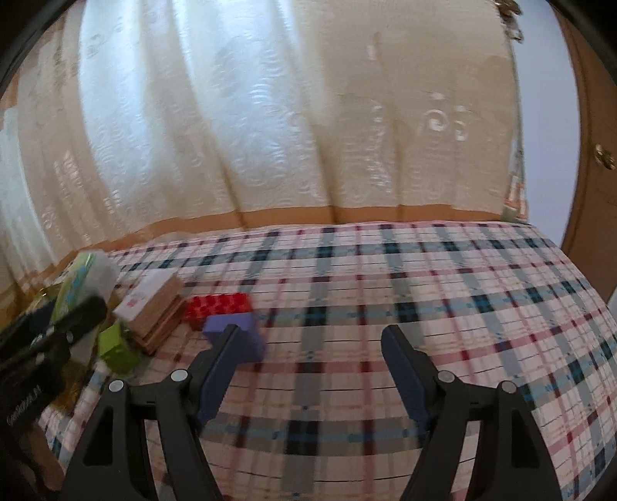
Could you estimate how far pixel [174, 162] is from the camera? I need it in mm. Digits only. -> 312
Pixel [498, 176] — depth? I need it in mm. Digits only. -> 269
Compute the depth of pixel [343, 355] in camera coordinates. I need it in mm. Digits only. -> 174
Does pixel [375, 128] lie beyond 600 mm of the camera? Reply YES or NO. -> NO
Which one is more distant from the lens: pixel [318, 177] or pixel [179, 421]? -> pixel [318, 177]
